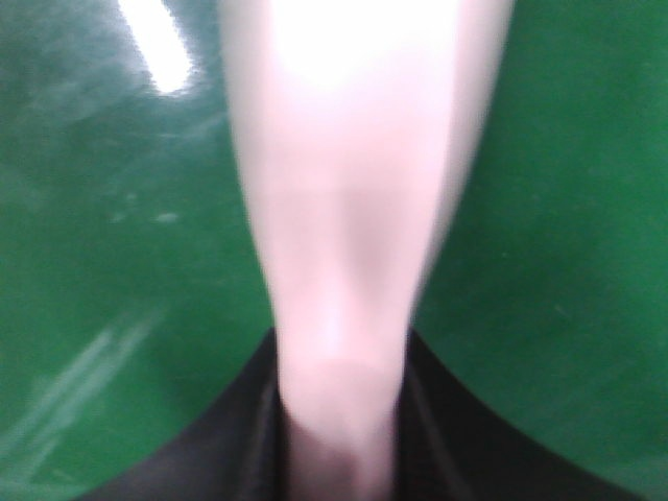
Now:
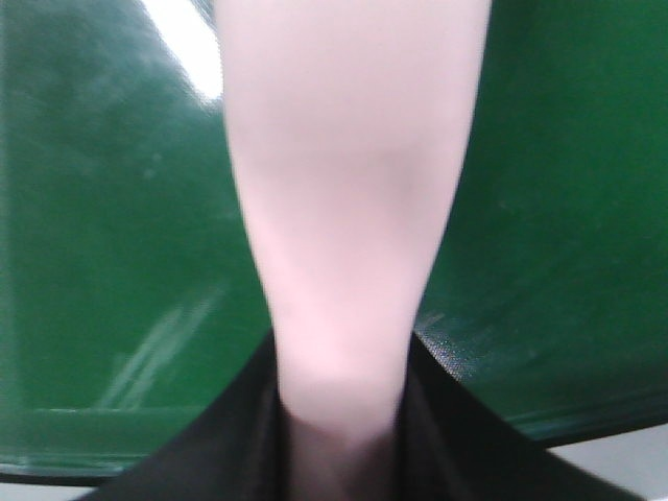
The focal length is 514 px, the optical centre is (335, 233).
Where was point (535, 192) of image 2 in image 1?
[590, 290]
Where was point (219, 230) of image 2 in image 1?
[199, 292]
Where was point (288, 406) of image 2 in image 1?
moved
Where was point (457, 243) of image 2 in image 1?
[490, 338]
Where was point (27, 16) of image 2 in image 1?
out of view
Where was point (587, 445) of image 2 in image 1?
out of view
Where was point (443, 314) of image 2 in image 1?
hidden
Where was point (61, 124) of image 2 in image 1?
[3, 136]
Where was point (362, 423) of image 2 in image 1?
moved
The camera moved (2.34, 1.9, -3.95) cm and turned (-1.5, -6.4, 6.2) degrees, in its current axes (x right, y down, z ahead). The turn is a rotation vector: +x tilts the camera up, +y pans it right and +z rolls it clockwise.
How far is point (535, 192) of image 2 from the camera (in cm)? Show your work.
In image 1: (590, 290)
Lens distortion: small
Without the rotation = (590, 290) rotated by (1.5, 6.4, -6.2) degrees = (670, 247)
Shift in x = 670 - 535 = 135 px
Pixels from centre = 670 - 335 = 335 px
Depth = (focal length · move right - pixels from centre · move ahead) / shift = (514 · 2.34 - 335 · (-3.95)) / 135 = (1202.76 - (-1323.25)) / 135 = 2526.01 / 135 = 18.7 cm
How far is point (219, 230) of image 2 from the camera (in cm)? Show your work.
In image 1: (199, 292)
Lens distortion: small
Without the rotation = (199, 292) rotated by (1.5, 6.4, -6.2) degrees = (265, 288)
Shift in y = 288 - 230 = 58 px
Pixels from centre = 288 - 233 = 55 px
Depth = (focal length · move down - pixels from centre · move ahead) / shift = (514 · 1.9 - 55 · (-3.95)) / 58 = (976.6 - (-217.25)) / 58 = 1193.85 / 58 = 20.6 cm
